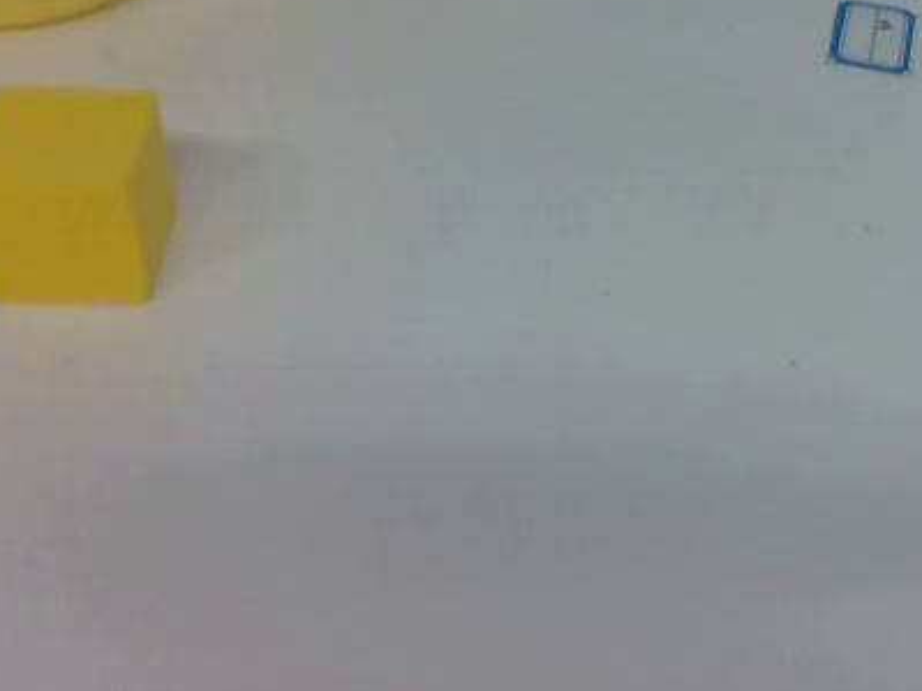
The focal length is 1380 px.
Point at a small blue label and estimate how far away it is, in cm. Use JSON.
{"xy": [870, 31], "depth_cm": 45.3}
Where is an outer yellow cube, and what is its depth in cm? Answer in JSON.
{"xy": [63, 176], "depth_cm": 30.6}
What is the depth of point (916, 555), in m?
0.301
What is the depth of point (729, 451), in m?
0.316
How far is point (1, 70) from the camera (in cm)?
39.1
